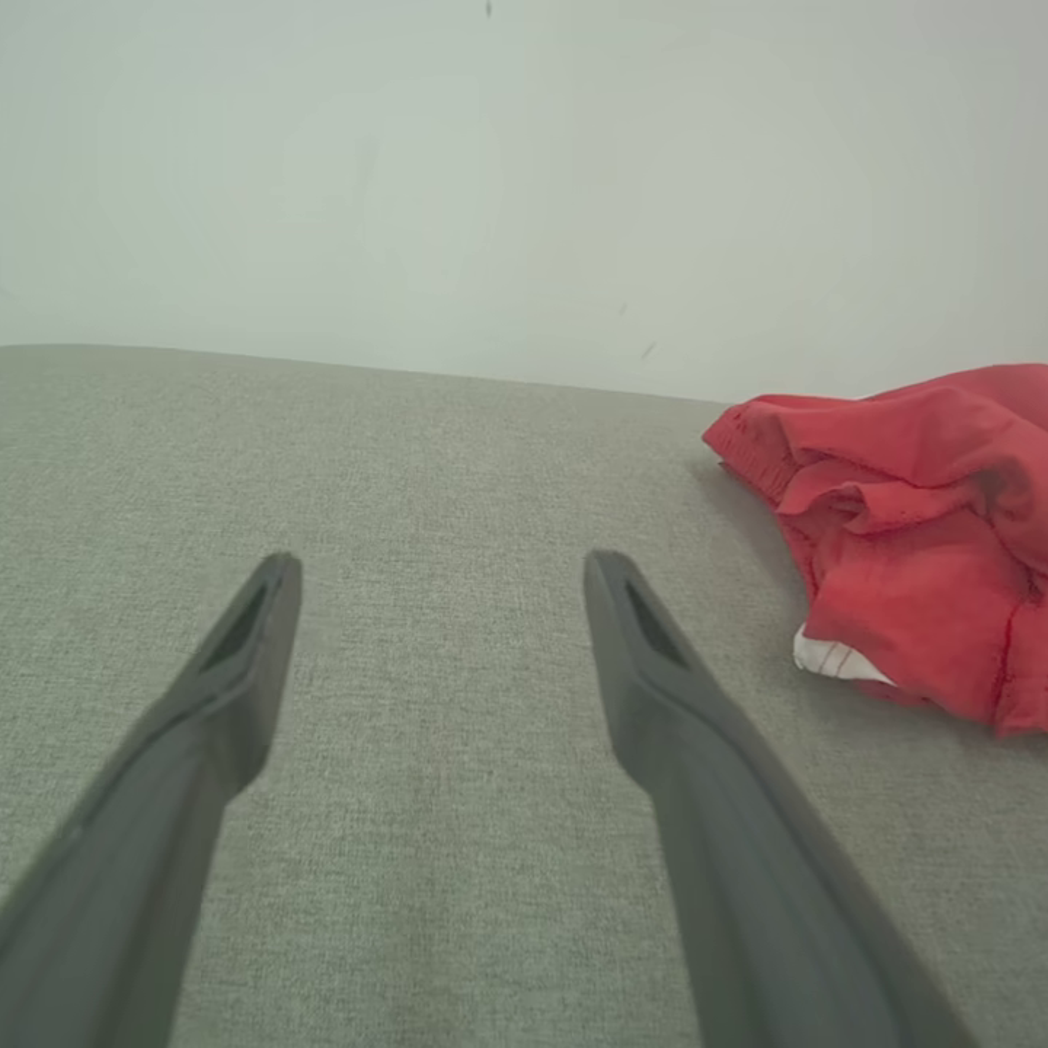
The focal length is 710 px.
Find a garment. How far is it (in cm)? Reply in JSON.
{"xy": [957, 568], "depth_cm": 24.8}
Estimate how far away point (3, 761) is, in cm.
21.5
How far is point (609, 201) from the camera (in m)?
0.587
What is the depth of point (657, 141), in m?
0.564
